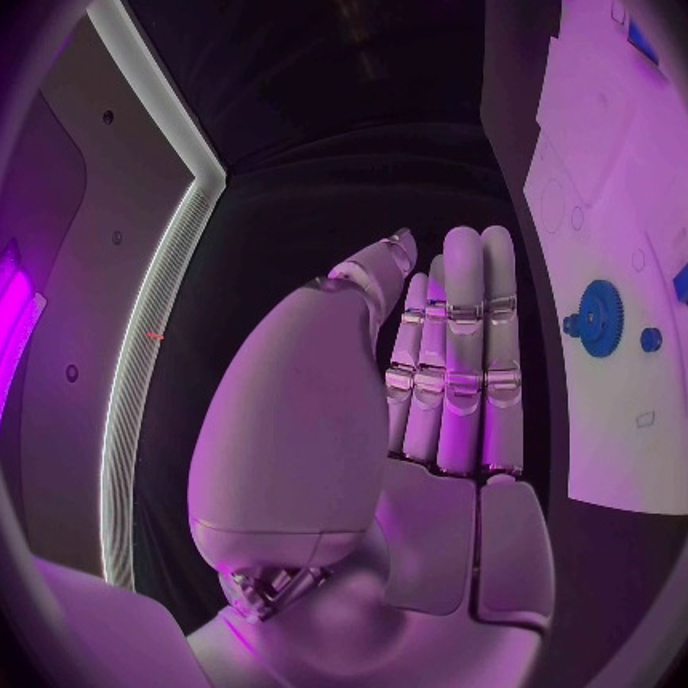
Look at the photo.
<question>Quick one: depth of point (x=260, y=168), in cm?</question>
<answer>111.7 cm</answer>
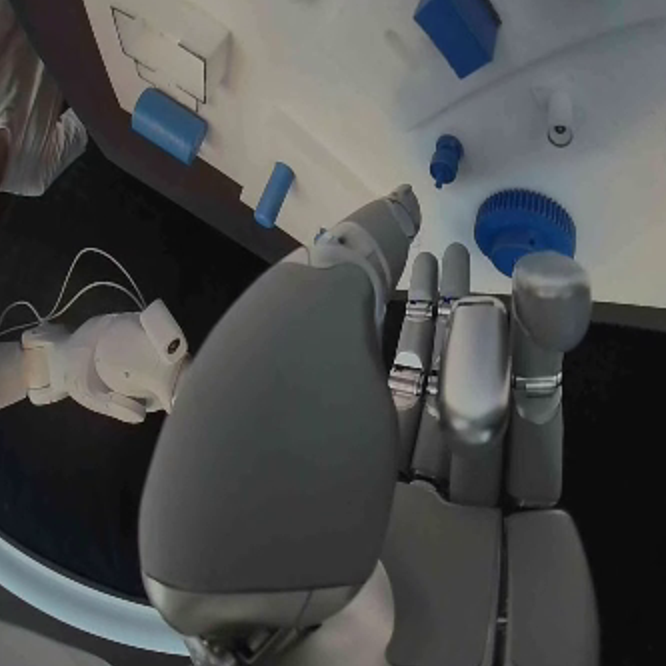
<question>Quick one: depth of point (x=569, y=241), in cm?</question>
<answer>10.1 cm</answer>
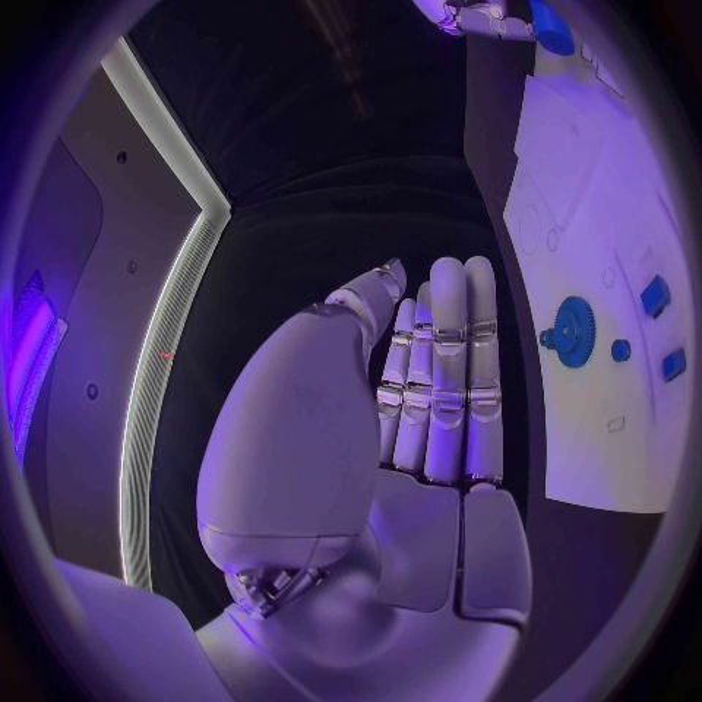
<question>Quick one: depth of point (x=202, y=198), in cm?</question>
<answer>108.7 cm</answer>
